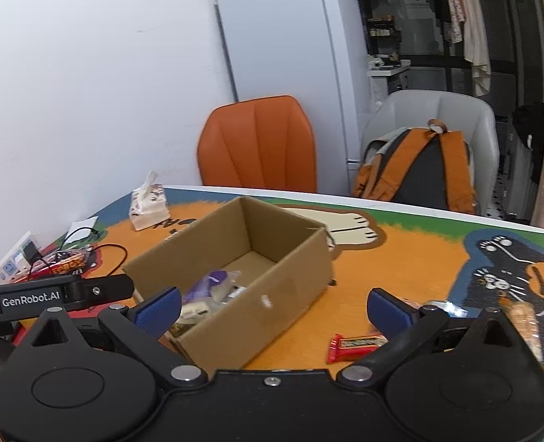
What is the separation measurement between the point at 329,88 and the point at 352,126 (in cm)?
17.5

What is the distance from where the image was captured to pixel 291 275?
0.974ft

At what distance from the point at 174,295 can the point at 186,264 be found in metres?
0.279

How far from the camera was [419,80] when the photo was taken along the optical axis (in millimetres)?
2575

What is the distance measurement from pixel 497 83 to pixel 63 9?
135.10 inches

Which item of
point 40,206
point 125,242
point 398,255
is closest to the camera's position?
point 398,255

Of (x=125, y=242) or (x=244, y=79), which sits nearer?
(x=125, y=242)

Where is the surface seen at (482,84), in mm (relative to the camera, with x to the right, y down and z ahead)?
(1760, -1139, 1774)

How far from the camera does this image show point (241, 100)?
4.105 feet

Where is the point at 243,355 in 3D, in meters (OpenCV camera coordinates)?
(-0.028, 0.134, 0.270)

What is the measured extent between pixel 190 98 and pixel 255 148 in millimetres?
343

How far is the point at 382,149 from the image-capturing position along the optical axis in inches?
33.01

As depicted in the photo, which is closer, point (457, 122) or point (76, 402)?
point (76, 402)

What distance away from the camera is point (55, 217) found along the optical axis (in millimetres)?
698

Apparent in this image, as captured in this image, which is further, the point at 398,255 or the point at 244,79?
the point at 244,79

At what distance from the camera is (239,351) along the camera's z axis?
265mm

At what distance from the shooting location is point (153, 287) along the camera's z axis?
35.4cm

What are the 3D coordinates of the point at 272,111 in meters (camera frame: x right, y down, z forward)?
(0.003, -0.442, 1.121)

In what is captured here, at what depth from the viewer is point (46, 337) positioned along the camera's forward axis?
0.063m

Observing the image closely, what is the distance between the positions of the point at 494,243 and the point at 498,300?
0.129 m

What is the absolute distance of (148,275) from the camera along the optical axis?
1.135 feet

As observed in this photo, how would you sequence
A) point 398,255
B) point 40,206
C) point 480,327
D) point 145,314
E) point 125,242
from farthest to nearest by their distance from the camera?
point 40,206
point 125,242
point 398,255
point 145,314
point 480,327

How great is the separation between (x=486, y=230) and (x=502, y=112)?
9.828ft
